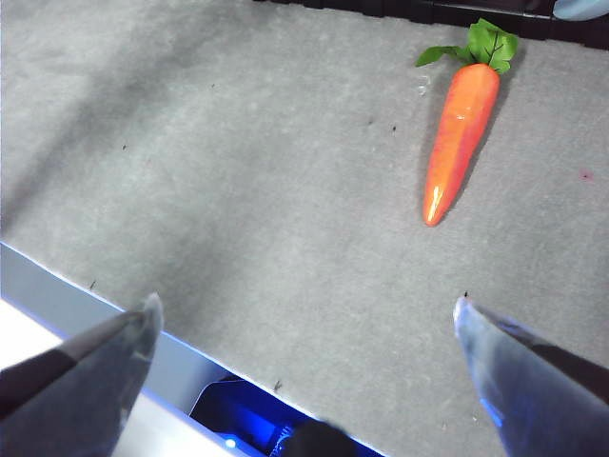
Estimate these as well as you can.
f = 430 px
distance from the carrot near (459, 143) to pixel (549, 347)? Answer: 0.267 m
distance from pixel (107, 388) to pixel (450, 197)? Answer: 0.297 m
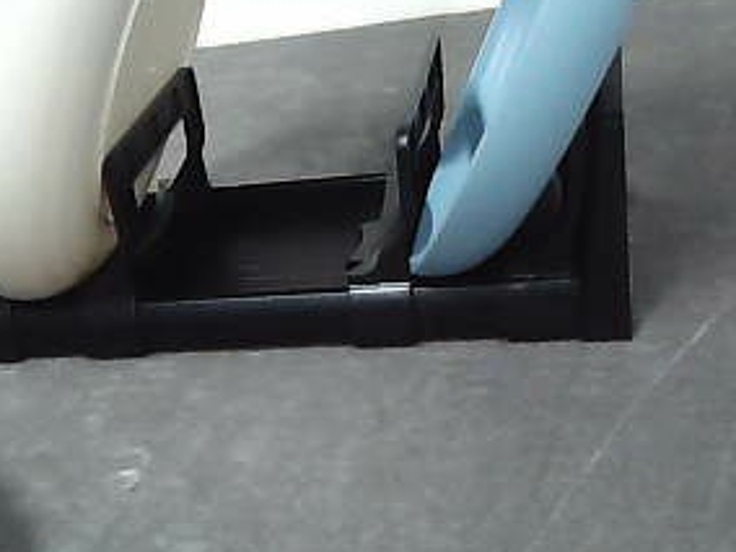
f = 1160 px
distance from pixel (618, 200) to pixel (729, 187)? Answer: 0.122 m
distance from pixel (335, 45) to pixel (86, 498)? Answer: 0.444 m
